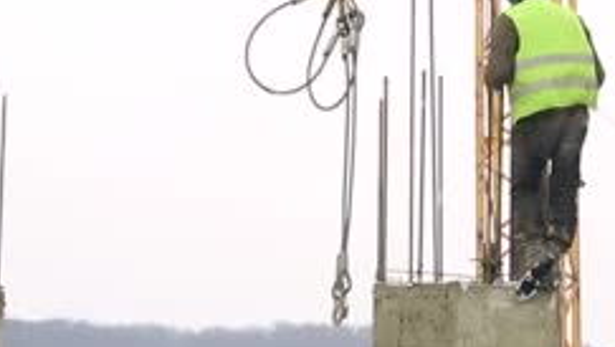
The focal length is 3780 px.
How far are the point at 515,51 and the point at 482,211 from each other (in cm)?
3162

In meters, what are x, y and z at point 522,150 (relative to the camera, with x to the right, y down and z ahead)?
(0.89, -0.09, 15.64)

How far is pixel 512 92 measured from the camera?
1569 cm

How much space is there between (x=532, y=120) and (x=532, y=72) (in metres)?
0.27

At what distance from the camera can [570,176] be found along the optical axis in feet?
51.0

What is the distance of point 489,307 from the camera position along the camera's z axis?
564 inches

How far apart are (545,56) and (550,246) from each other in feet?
2.54

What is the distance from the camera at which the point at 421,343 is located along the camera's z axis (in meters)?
14.2

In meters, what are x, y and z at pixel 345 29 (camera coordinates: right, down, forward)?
(0.17, -0.65, 17.01)

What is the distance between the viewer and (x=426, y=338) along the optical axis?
14145 mm

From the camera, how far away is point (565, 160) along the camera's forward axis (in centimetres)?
1554

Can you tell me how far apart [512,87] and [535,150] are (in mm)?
283

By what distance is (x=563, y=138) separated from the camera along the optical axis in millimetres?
15510

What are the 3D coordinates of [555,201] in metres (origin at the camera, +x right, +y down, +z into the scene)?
(1.03, 0.12, 15.63)

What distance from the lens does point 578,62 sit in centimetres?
1539

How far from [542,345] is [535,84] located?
1.41 m

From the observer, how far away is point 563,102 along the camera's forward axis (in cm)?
1539

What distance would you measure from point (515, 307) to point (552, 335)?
0.65ft
